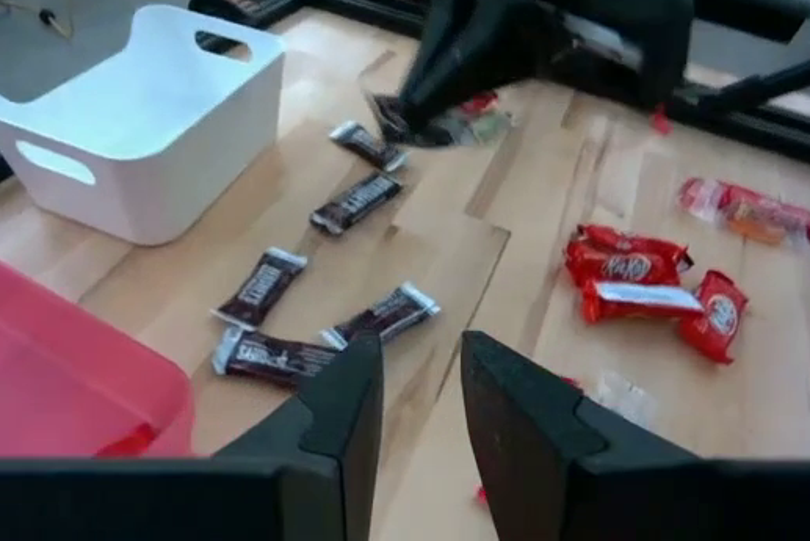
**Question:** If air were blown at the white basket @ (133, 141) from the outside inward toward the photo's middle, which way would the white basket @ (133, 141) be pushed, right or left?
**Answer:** right

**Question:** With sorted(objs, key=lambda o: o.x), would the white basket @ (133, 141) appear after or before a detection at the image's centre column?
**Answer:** before

